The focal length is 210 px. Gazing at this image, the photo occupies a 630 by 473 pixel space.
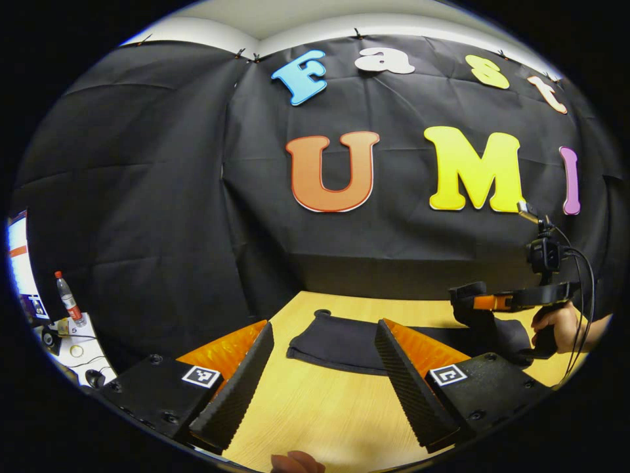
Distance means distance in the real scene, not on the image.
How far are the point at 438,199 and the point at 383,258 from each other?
24.1 centimetres

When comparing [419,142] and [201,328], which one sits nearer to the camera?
[419,142]

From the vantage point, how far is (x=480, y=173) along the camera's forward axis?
1.347 feet

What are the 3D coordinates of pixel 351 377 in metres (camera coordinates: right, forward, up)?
(0.066, 0.324, -0.316)

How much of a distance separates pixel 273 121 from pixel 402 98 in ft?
1.341

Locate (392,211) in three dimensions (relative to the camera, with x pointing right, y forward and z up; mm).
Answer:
(202, 521, 76)

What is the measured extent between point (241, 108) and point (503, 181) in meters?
0.894

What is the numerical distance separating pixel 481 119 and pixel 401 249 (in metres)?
0.520

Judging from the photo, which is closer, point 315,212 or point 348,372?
point 348,372

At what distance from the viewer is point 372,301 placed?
642mm

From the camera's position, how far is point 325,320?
539mm

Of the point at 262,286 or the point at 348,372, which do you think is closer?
the point at 348,372

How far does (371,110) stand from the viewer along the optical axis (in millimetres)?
477

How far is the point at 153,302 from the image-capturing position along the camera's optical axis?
57.1 centimetres

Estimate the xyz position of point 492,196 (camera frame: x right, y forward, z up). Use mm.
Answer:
(479, 411, 129)

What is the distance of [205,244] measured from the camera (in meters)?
0.697

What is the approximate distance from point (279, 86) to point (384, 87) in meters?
0.357

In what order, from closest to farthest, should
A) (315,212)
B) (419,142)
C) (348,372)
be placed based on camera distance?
(348,372), (419,142), (315,212)

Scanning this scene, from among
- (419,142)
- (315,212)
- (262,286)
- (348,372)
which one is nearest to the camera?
(348,372)

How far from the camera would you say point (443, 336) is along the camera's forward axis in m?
0.398

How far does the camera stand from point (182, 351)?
62.2 cm

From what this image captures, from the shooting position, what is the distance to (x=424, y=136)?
17.54 inches

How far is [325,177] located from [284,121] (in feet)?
0.863
